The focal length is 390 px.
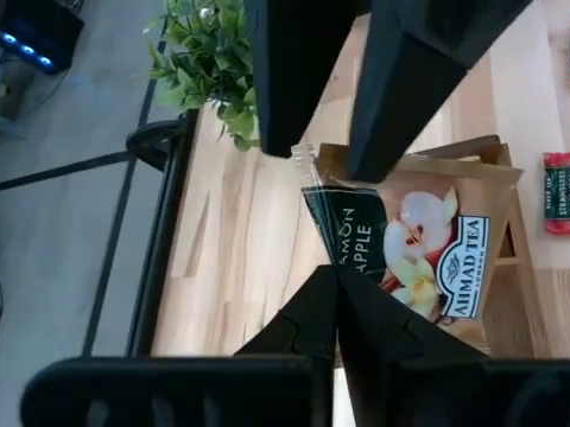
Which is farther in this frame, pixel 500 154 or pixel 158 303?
pixel 158 303

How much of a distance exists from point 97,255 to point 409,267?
224.6 cm

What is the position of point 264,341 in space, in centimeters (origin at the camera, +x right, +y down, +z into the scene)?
(-0.3, 2.2, 6.5)

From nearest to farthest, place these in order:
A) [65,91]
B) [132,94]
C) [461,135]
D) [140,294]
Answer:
[461,135], [140,294], [132,94], [65,91]

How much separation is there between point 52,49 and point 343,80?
11.346ft

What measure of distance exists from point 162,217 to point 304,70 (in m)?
0.386

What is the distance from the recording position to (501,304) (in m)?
0.261

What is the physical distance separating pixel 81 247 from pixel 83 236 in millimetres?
62

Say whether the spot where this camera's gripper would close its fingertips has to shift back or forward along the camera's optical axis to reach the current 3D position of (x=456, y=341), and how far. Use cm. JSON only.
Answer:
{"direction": "back", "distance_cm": 4.6}

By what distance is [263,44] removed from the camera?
120 mm

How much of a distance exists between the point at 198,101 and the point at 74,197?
2394 mm

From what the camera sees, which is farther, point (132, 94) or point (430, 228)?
point (132, 94)

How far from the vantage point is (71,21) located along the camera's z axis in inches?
126.28

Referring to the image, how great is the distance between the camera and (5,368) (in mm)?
2175

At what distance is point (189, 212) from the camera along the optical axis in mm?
476

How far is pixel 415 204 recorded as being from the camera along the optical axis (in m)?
0.123

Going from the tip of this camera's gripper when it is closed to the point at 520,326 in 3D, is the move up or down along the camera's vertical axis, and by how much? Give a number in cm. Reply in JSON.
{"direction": "down", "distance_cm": 5.7}

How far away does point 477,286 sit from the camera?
0.130 m

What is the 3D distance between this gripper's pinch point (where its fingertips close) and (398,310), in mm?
34

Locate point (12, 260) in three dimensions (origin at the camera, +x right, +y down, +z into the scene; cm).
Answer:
(-178.8, 30.8, 258.7)

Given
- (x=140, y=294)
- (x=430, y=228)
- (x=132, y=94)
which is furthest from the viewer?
(x=132, y=94)

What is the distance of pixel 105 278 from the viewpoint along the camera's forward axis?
2000 mm

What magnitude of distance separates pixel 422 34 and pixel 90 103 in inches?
122.46

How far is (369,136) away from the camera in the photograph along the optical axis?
0.090 meters

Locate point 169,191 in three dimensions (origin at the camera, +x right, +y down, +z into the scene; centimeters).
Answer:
(-14.4, -2.7, 48.7)

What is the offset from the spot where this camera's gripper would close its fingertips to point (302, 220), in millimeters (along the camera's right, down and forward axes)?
(2, -14, 275)

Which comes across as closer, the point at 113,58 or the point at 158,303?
the point at 158,303
